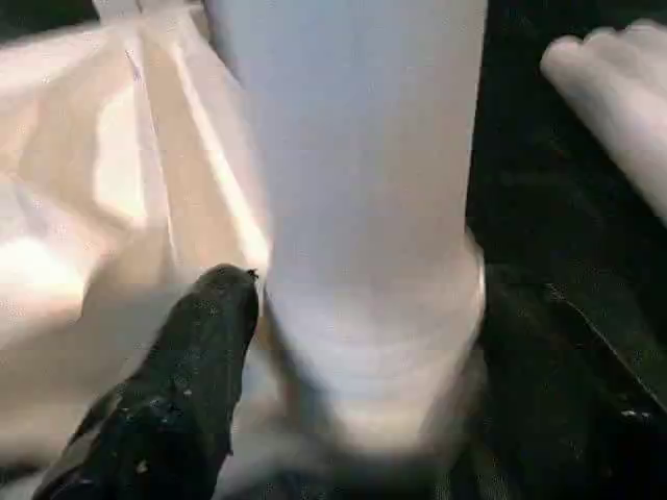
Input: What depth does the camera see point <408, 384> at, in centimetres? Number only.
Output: 7
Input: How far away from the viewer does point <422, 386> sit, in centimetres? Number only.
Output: 7
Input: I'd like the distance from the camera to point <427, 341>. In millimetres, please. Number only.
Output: 72
